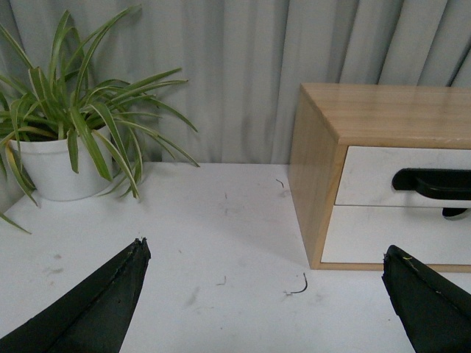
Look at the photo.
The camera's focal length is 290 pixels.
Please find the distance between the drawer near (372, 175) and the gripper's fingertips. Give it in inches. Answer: 11.3 in in a straight line.
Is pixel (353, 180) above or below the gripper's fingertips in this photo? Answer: In the photo, pixel (353, 180) is above the gripper's fingertips.
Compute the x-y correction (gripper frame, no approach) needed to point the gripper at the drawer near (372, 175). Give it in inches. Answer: Go 6.0 in right and 3.8 in down.
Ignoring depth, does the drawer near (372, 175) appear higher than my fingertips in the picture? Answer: Yes.
